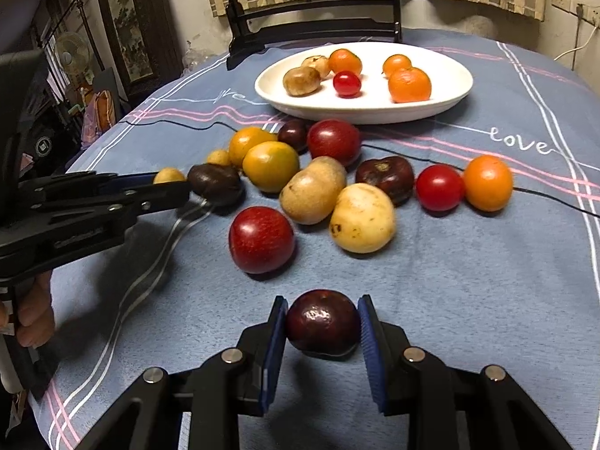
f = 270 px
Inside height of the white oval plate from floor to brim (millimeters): 29
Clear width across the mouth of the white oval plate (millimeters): 244
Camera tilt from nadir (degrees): 42
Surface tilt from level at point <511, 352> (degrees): 0
